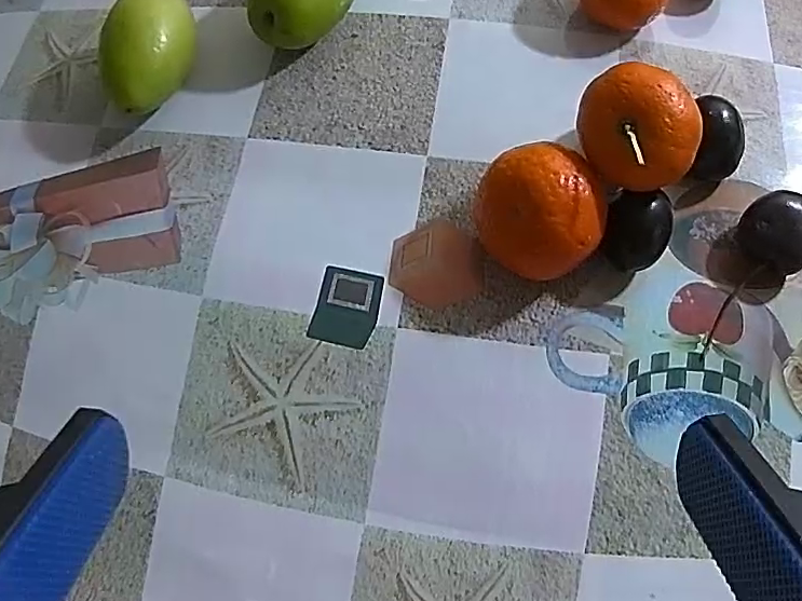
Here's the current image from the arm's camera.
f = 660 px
Sweeping your gaze down the frame from its upper edge, which would you notice first, the green fruit at (148, 27) or the orange at (538, 213)?
Options: the orange | the green fruit
the green fruit

Which side of the orange at (538, 213) would I tap, left or right as seen in the image, to move it farther from the green fruit at (148, 27)?
Options: right | left
left

After a left-right flip of the picture, where would the orange at (538, 213) sit relative to the green fruit at (148, 27): right or left?
Options: left | right
left

